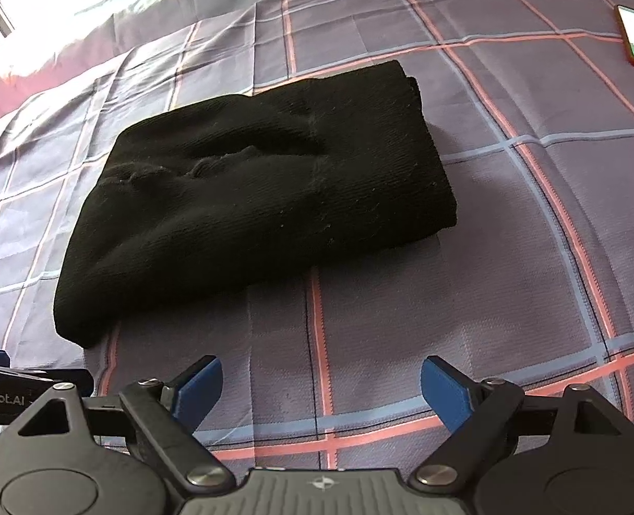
> Measure pixel column 13, row 319 to pixel column 326, row 354, straight line.
[A] 305 millimetres
[B] 444 millimetres
[A]
> How far from the camera would you say pixel column 555, row 103 is?
[A] 121 millimetres
[B] 249 millimetres
[B]
> Find the distance between pixel column 176, row 279 and the camera.
[A] 45 millimetres
[B] 193 millimetres
[C] 73 millimetres
[D] 119 millimetres
[B]
> Tell me how far into the scene pixel column 444, row 37 sits, measured from the camera.
[A] 649 millimetres
[B] 332 millimetres
[C] 1271 millimetres
[D] 169 millimetres
[B]
> Let me know the depth of pixel column 326, row 354.
[A] 189 millimetres
[B] 93 millimetres
[C] 46 millimetres
[D] 384 millimetres
[A]
> Pixel column 396, row 323 is how far from the camera?
[A] 329 millimetres
[B] 188 millimetres
[B]
> Give the range difference of pixel column 13, row 319 relative to pixel column 549, row 301.
[A] 112 millimetres
[B] 203 millimetres
[A]
